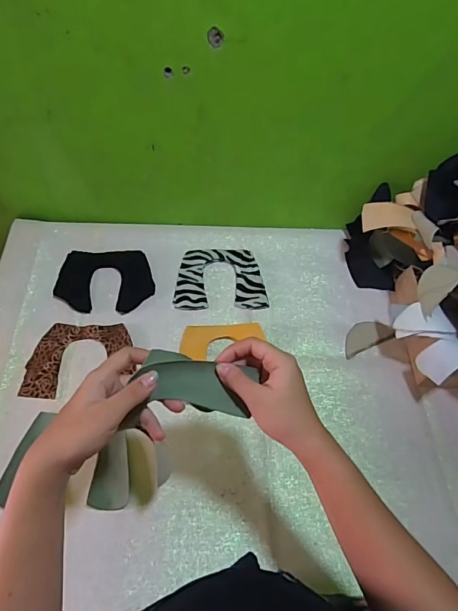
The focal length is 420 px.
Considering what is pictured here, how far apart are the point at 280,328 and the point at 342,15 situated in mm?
440

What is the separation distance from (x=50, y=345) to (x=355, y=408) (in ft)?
1.566

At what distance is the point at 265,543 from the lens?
1.765 ft

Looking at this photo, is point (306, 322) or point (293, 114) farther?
point (306, 322)

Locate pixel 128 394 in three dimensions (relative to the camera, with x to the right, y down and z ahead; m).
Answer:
(-0.085, 0.075, 0.357)

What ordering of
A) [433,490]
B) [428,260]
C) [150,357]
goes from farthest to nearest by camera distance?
[428,260] → [433,490] → [150,357]

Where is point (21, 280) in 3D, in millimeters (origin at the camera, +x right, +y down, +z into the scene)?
(-346, -42, 703)

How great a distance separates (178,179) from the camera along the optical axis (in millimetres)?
729

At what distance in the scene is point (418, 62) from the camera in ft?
1.879

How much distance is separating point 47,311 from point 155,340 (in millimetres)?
182

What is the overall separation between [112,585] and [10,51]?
676 millimetres

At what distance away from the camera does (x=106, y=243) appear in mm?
769

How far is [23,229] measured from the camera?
766mm

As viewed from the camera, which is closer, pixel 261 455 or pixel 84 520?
pixel 84 520

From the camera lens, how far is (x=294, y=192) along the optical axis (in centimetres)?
75.9

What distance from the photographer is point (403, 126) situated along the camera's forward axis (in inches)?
25.82

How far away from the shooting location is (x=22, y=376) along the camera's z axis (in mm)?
622

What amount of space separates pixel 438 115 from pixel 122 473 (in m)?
0.692

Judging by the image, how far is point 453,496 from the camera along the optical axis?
1.896ft

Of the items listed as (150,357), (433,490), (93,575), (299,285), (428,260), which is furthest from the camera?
(299,285)

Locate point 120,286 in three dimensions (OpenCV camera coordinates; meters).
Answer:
(-0.187, -0.032, 0.726)
